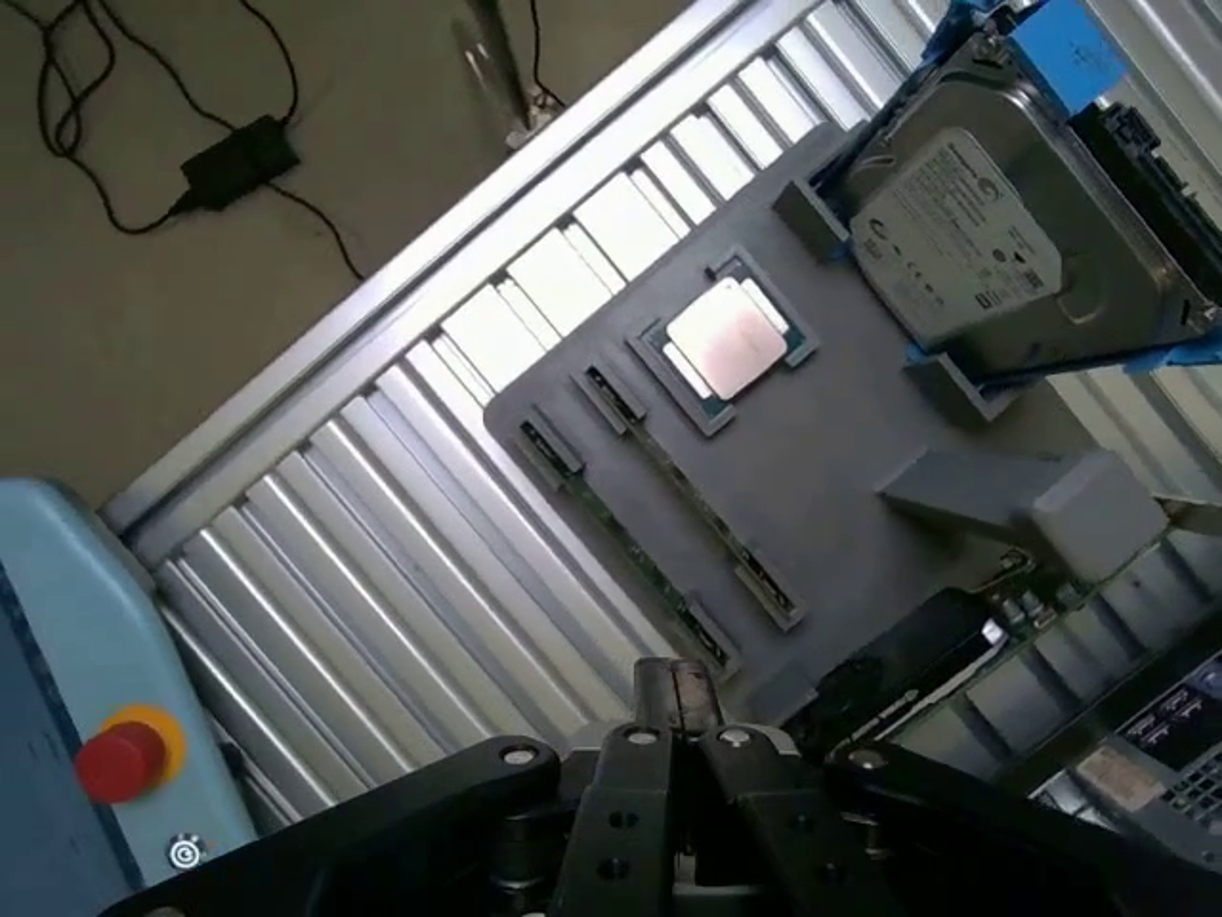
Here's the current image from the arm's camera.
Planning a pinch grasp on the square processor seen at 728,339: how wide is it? My estimate is 5cm.
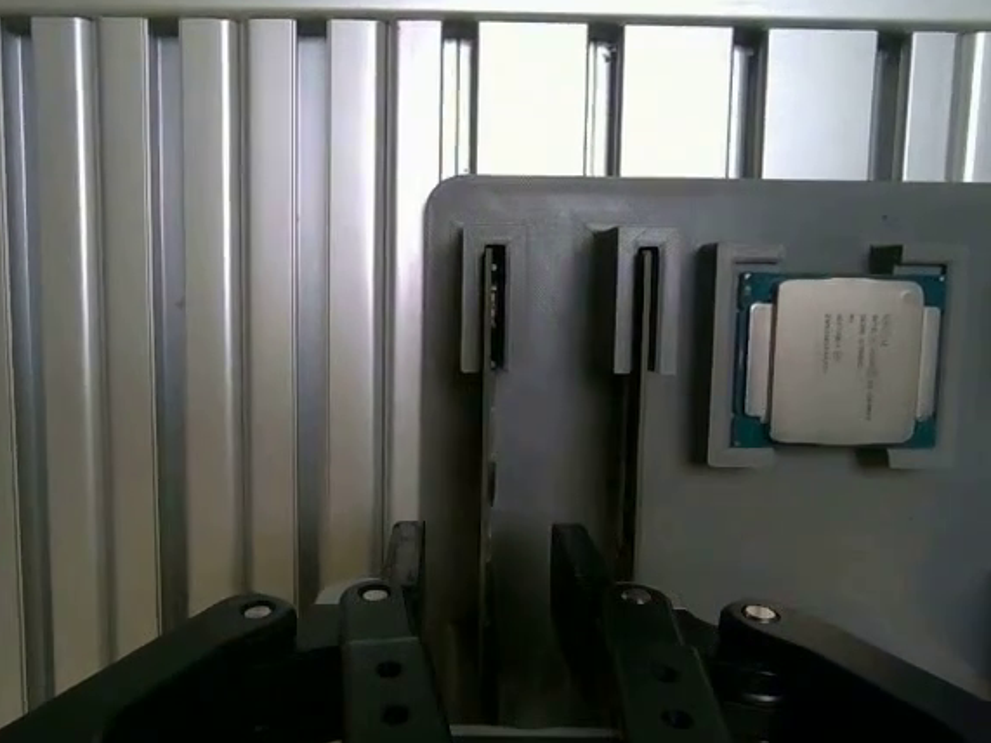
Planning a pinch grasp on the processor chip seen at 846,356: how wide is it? My estimate is 4cm.
